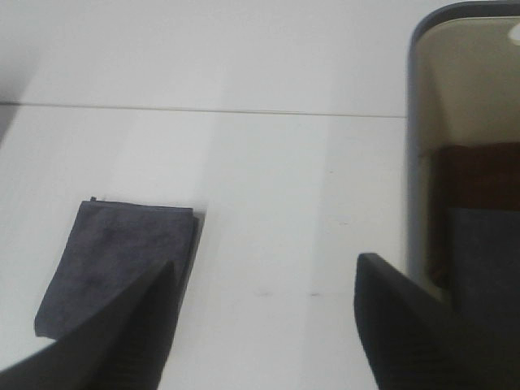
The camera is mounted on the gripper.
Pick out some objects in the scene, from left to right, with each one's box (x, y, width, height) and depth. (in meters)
dark gray folded cloth: [35, 200, 161, 139]; 0.476 m
brown cloth: [428, 143, 92, 144]; 0.433 m
dark gray folded cloth: [449, 209, 71, 128]; 0.376 m

